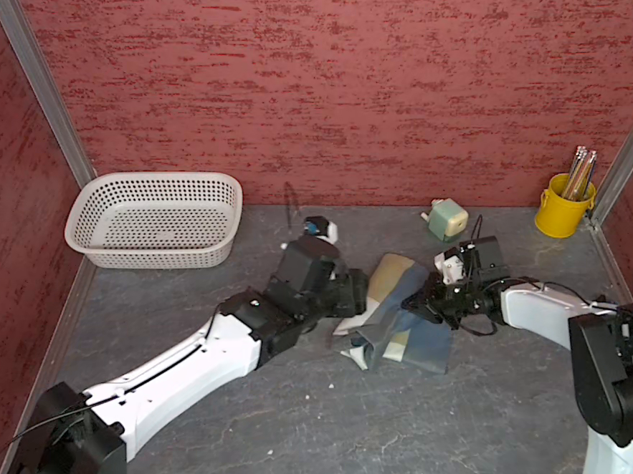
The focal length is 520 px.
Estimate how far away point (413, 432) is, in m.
0.897
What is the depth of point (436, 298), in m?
0.904
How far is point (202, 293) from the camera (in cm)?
108.3
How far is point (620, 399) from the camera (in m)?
0.531
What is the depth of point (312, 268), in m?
0.626
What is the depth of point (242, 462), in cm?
86.3
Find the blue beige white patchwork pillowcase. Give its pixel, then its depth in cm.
(384, 329), 93.5 cm
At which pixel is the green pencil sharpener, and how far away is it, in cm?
(446, 220), 112.3 cm
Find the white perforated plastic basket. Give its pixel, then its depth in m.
(181, 218), 1.211 m
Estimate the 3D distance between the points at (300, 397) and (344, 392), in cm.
8.0
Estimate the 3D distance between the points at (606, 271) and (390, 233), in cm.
48.6
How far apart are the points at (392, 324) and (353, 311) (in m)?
0.227
